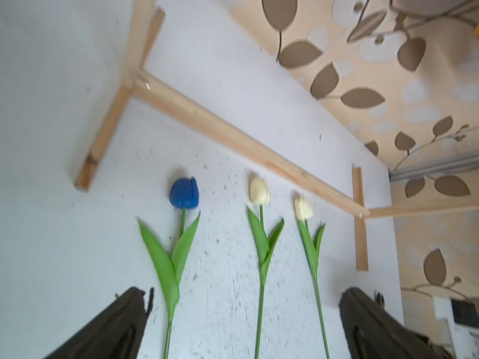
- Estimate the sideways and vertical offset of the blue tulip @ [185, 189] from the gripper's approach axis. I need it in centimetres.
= 7.8 to the left; 4.1 down
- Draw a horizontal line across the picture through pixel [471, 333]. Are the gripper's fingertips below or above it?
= Above
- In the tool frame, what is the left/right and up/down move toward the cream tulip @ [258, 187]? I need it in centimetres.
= 2.3 to the right; 7.5 down
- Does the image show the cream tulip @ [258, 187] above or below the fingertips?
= Above
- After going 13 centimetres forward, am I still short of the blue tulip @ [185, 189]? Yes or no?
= Yes
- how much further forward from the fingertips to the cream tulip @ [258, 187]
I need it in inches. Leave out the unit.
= 9.6
